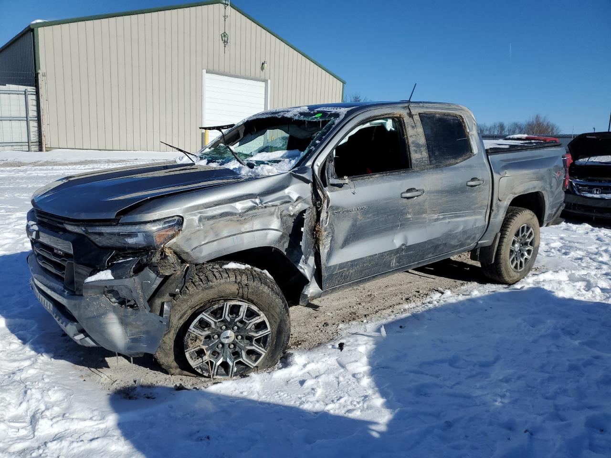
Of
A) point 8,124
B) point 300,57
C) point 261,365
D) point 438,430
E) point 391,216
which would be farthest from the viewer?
point 300,57

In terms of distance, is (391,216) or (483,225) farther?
(483,225)

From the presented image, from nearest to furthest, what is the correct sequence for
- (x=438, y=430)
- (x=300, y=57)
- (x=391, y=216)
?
(x=438, y=430) < (x=391, y=216) < (x=300, y=57)

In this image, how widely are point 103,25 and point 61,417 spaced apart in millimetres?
17351

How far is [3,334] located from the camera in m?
3.64

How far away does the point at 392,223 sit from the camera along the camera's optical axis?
12.7 feet

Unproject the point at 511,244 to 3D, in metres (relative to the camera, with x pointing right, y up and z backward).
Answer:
(2.29, -0.17, -5.14)

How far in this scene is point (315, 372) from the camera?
3.32 meters

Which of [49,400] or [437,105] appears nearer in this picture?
[49,400]

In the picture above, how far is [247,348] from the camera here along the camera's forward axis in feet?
10.3

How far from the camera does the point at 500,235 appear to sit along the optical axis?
5.02 meters

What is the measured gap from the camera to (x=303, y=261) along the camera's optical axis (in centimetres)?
335

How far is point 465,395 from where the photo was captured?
10.1ft

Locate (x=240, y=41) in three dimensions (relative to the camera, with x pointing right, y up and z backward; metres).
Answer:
(-2.84, 8.16, -20.23)

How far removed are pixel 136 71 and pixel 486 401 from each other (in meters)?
18.0

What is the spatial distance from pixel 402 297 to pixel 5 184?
969cm

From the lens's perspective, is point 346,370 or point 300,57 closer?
point 346,370

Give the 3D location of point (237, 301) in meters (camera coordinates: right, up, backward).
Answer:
(-0.45, -0.48, -3.03)

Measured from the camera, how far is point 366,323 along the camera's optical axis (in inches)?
165

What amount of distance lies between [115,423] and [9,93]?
17054 millimetres

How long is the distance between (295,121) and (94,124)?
15.5 meters

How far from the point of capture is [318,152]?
350cm

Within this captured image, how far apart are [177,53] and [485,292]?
1708cm
